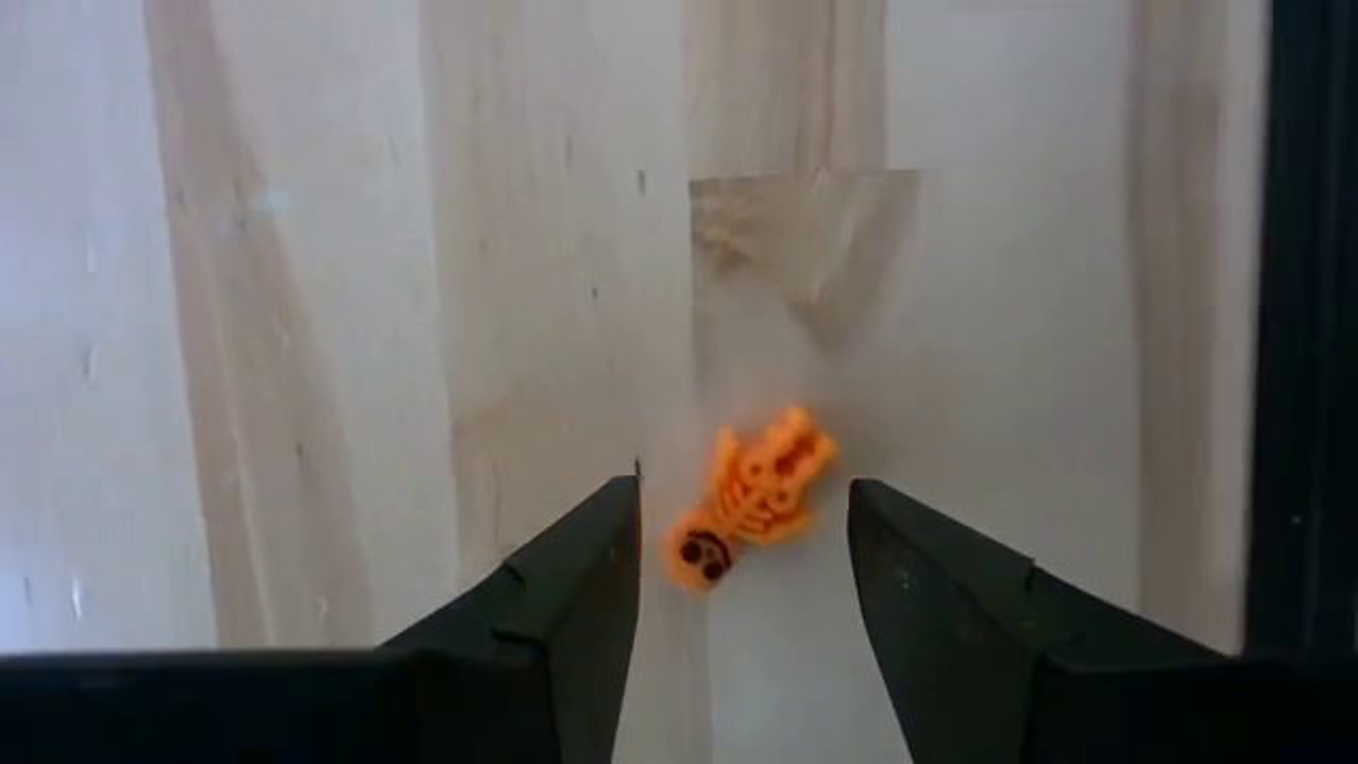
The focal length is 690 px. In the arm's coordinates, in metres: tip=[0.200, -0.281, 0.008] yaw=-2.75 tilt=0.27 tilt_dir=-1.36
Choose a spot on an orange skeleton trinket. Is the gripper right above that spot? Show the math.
Orange skeleton trinket: at (750, 497)
Spot straight below the gripper: (746, 503)
Offset right in the picture ≈ 0.001 m
Offset up in the picture ≈ 0.002 m
Picture right, in the arm's axes = (cos(yaw), sin(yaw)) = (cos(-2.75), sin(-2.75)) = (-0.924, -0.382)
Picture up, in the arm's axes = (-sin(yaw), cos(yaw)) = (0.382, -0.924)
Move = offset right × picture right + offset up × picture up = 0.001 × (-0.924, -0.382) + 0.002 × (0.382, -0.924) = (0.000, -0.002) m
New position = tip + move = (0.200, -0.281) + (0.000, -0.002) = (0.200, -0.283) m
Distance to move = √(0.000² + (-0.002)²) = 0.002 m
Lined up (within 0.02 m)? 0.002 < 0.02, so yes
